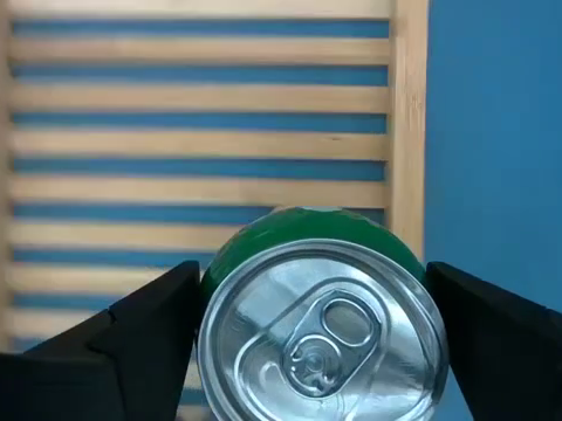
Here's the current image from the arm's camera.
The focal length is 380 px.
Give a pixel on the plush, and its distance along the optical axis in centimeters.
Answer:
no plush visible
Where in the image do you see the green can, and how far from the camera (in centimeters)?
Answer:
column 323, row 333, 9.0 cm
